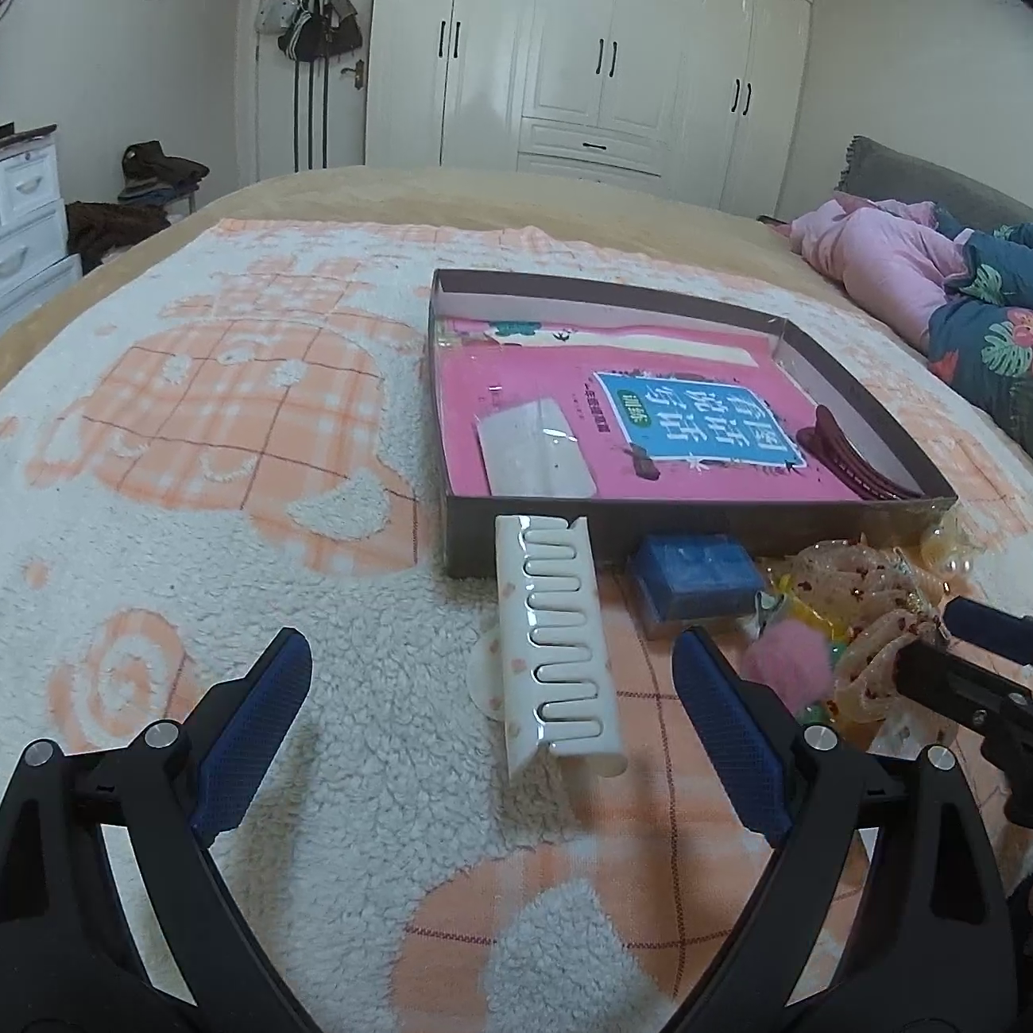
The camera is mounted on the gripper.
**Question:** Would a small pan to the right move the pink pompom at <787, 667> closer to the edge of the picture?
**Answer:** no

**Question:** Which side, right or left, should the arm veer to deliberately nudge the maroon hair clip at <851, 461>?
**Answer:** right

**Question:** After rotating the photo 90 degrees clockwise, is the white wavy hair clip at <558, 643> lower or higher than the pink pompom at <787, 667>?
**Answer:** higher

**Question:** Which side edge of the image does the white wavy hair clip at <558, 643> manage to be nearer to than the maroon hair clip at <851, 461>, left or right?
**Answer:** left

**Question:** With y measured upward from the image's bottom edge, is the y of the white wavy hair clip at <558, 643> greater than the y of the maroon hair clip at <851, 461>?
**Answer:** no

